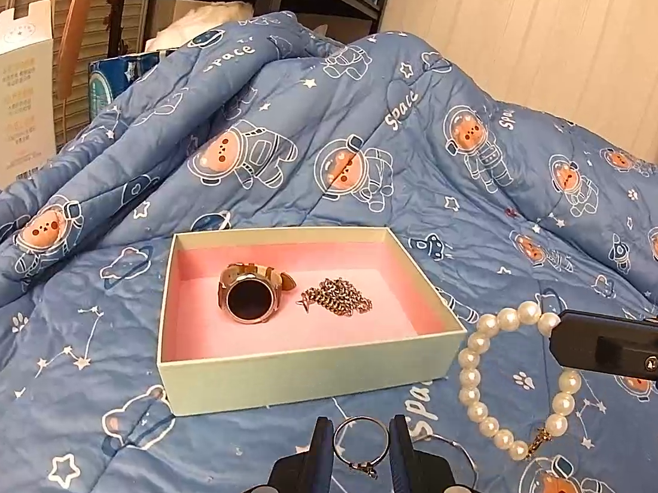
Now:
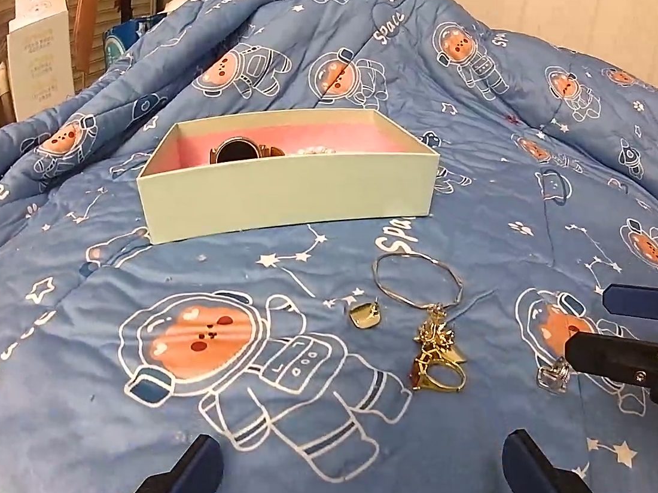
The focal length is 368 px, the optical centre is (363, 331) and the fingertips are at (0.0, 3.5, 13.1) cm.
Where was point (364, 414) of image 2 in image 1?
out of view
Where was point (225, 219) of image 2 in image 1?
[252, 398]
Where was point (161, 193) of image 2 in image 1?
[184, 380]
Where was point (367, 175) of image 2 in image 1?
[395, 357]
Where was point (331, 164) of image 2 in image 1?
[356, 352]
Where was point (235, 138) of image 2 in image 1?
[247, 274]
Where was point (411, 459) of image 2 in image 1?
out of view
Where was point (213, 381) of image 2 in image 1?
out of view
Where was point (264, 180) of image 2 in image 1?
[289, 368]
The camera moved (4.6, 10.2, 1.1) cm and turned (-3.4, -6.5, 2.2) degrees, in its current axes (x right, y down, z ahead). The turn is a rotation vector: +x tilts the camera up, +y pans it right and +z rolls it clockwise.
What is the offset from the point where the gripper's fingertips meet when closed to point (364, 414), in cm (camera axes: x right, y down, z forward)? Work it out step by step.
Match in image 1: out of view, so can't triangulate
Estimated depth ≈ 13.6 cm
Right of the camera = (x − centre x) × depth ÷ focal length = (364 − 363) × 13.6 ÷ 368 = 0.0 cm
Down from the camera = (y − centre y) × depth ÷ focal length = (414 − 331) × 13.6 ÷ 368 = 3.1 cm
From the fingertips = (right, down, depth) − fingertips = (0.0, 3.1, 13.6) − (0.0, 3.5, 13.1) = (0.0, -0.4, 0.5) cm
Would the fingertips close on that exact spot? maybe
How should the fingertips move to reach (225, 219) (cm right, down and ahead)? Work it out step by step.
Match in image 1: (252, 398)
Lens distortion: too large to triangulate
Estimated depth ≈ 21.5 cm
Right of the camera ≈ -8.8 cm
Down from the camera ≈ -7.2 cm
From the fingertips = (right, down, depth) − fingertips = (-8.8, -7.2, 21.5) − (0.0, 3.5, 13.1) = (-8.8, -10.7, 8.4) cm
Would the fingertips close on that exact spot? no
